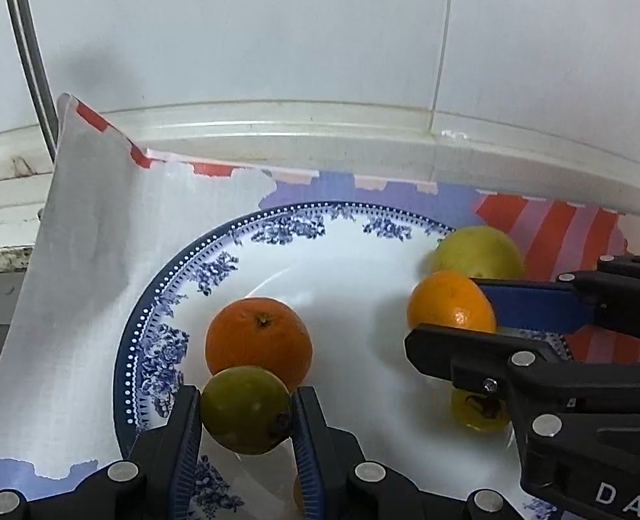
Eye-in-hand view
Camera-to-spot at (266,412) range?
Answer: roughly 4.1 inches
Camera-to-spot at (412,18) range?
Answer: roughly 8.6 inches
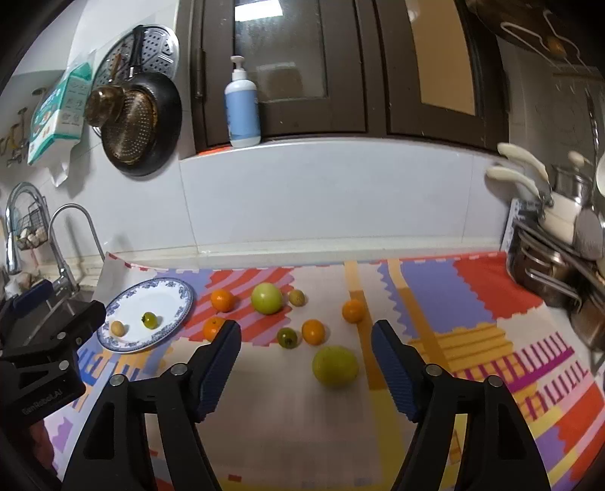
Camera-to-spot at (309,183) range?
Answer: roughly 15.8 inches
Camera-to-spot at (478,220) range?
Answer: roughly 16.3 inches
